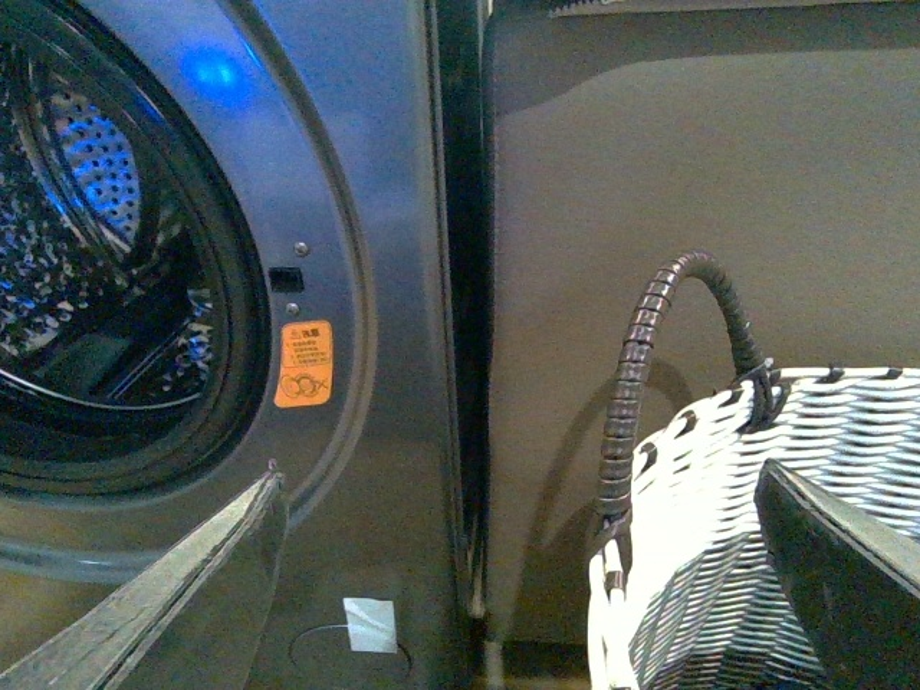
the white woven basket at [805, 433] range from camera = 33 centimetres
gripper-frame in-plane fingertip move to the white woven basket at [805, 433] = 19 centimetres to the right and 13 centimetres down
